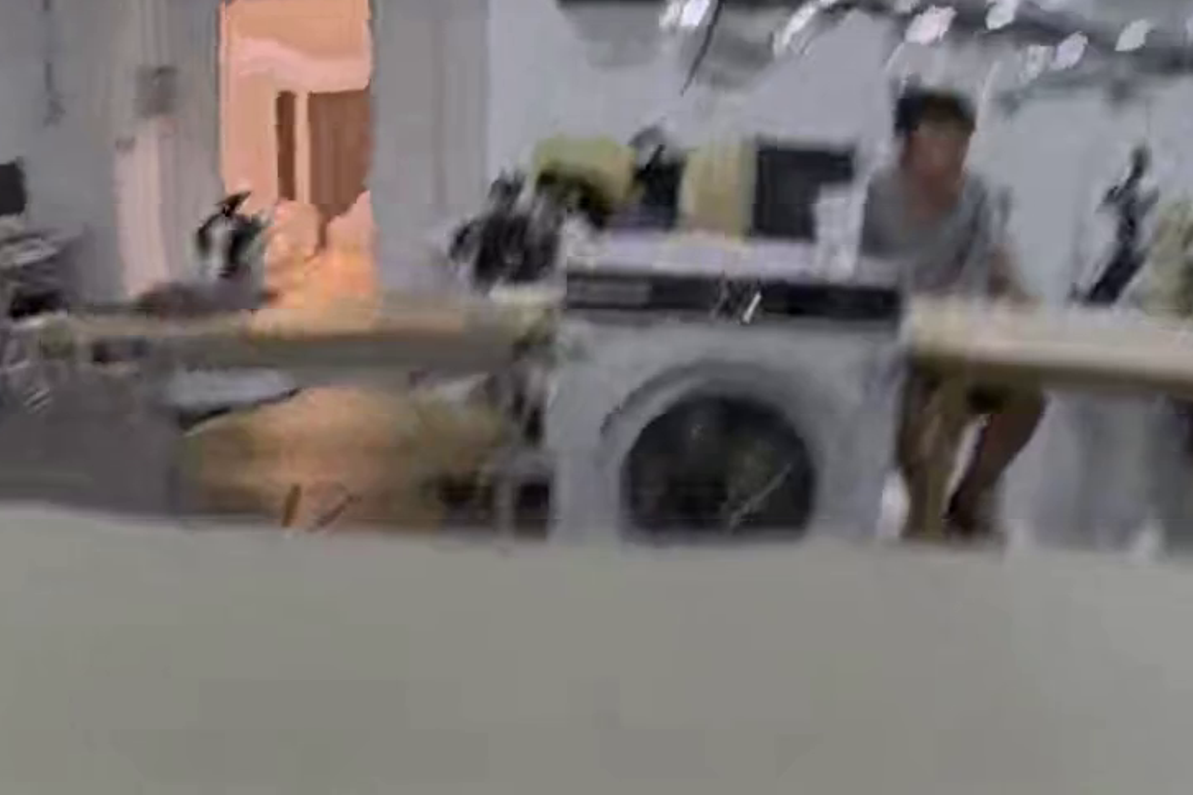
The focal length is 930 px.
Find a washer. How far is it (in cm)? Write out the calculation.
Pixel: (728, 375)
Endpoints: (548, 387), (898, 387)
Apparent size = 898 - 548 = 350 px
Physical size ≈ 59.2 cm
Depth = focal length × physical size / apparent size = 930 × 59.2 / 350 = 157.3 cm
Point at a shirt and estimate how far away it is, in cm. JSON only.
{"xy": [958, 252], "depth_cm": 228.3}
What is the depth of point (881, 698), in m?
0.745
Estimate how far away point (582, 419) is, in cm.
156.2
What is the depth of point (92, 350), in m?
1.766
